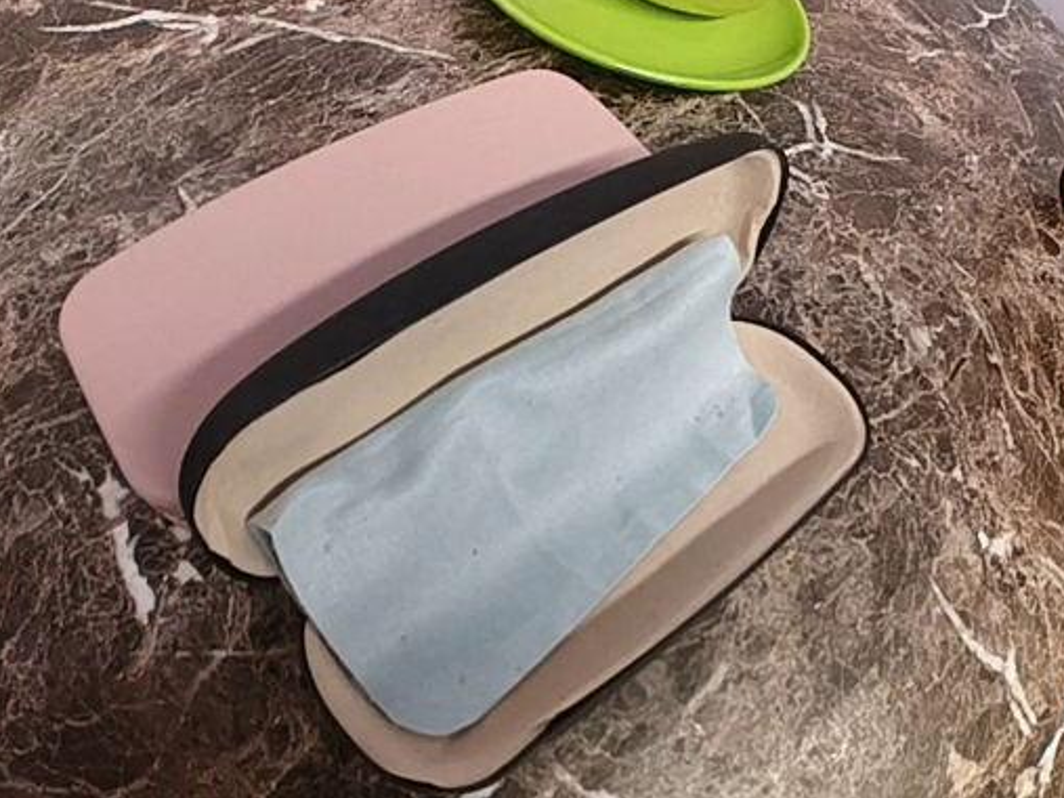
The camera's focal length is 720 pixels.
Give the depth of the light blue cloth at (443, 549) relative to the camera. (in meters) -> 0.158 m
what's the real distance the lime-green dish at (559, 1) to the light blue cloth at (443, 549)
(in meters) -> 0.221 m
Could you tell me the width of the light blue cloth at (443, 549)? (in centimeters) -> 6.2 cm
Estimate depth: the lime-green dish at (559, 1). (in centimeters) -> 24.4 cm
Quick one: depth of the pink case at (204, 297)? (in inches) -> 5.9 in
